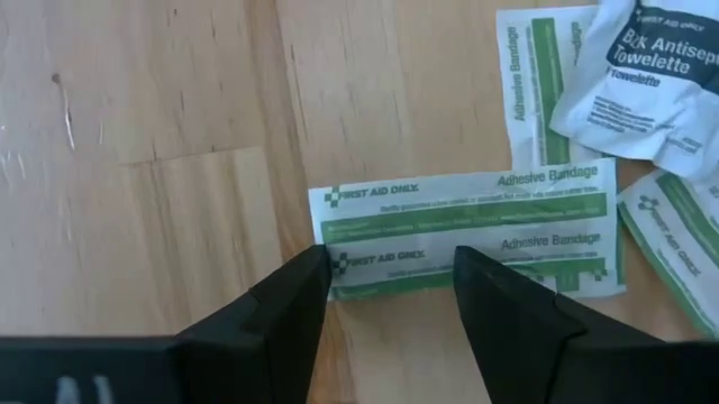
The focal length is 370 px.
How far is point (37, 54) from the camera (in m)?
0.092
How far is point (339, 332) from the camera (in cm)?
9.4
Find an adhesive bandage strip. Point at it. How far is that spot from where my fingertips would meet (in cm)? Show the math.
Where the fingertips would meet: at (395, 268), depth ~ 11.0 cm
Adhesive bandage strip: at (472, 229), depth ~ 9.5 cm
Ahead = object depth - fingertip depth = 9.5 - 11.0 = -1.5 cm
Right of the fingertips ~ 1.9 cm
Down from the fingertips ~ -1.3 cm
Straight-line distance = sqrt(ahead**2 + right**2 + down**2) = sqrt((-1.5)**2 + 1.9**2 + (-1.3)**2) = 2.7 cm
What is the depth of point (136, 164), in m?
0.094
